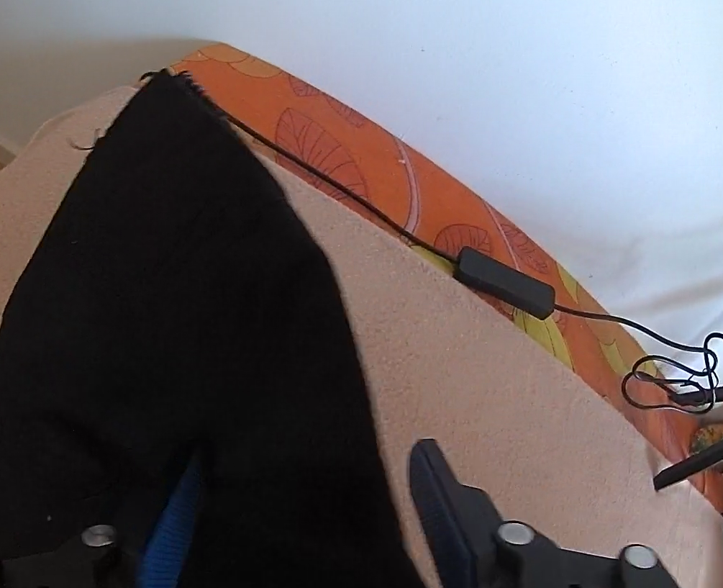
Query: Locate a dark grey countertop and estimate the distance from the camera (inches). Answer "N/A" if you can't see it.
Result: N/A
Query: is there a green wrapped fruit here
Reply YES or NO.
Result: NO
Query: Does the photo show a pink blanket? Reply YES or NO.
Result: YES
